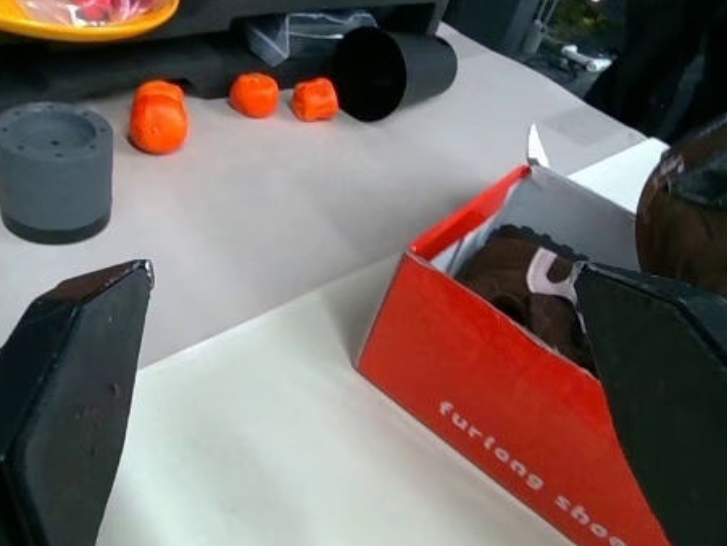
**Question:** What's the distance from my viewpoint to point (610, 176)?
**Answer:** Its depth is about 630mm.

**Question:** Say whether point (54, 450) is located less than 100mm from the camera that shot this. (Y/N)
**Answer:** Y

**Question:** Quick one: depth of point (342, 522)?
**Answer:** Depth: 277mm.

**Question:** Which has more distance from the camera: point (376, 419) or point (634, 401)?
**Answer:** It would be point (376, 419).

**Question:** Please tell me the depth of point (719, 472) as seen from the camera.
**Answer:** Approximately 72mm.

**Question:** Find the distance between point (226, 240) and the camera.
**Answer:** Roughly 399mm.

